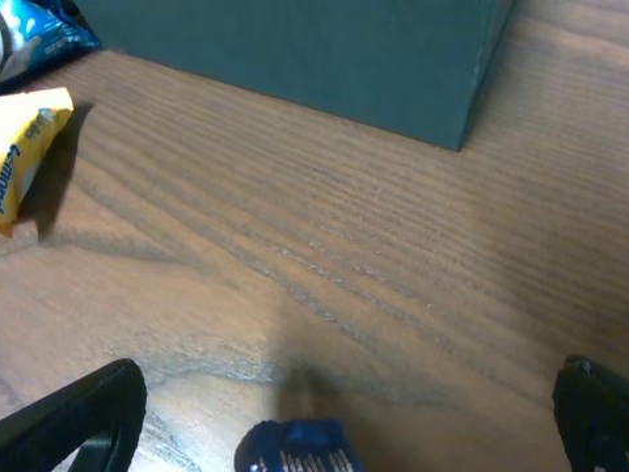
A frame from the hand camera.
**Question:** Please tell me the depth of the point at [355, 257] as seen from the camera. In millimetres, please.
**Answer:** Approximately 166 mm.

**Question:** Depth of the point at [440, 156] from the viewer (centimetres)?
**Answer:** Approximately 18 cm.

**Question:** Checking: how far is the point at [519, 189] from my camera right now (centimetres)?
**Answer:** Approximately 17 cm.

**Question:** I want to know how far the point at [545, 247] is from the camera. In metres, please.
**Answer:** Approximately 0.16 m.

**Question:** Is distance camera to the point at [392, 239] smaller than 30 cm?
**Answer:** Yes.

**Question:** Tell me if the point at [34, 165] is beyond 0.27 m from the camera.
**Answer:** No.

